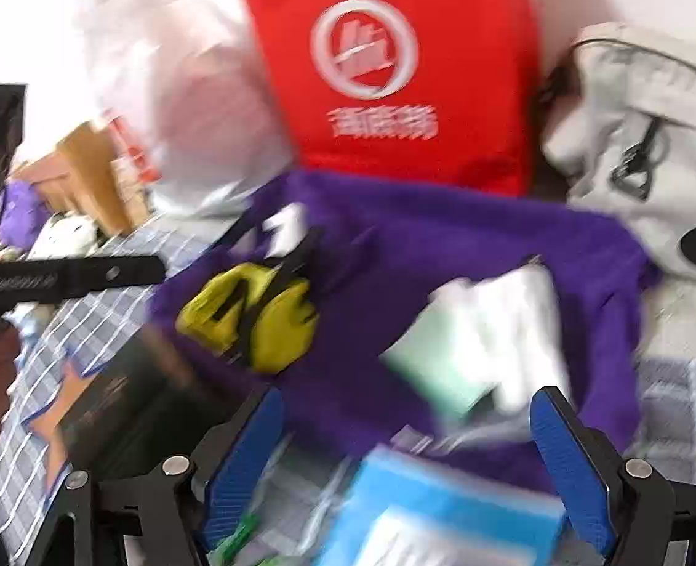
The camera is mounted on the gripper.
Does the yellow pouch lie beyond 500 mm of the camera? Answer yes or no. No
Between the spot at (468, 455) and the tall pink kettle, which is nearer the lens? Not found
